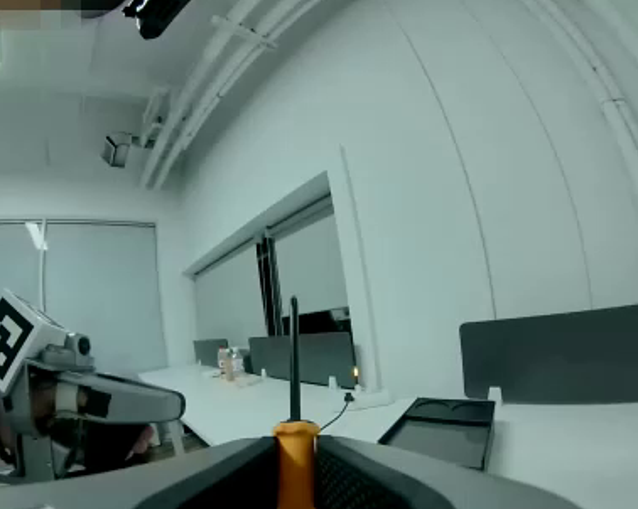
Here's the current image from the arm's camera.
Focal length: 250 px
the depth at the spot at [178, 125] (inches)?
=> ~83.3 in
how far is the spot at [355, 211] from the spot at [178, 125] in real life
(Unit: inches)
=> ~79.0 in
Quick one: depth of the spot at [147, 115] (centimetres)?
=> ~215.3 cm
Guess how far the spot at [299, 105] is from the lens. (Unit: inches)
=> ~58.6 in
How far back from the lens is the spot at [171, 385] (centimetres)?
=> ~137.7 cm
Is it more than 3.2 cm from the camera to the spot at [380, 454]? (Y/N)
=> Y
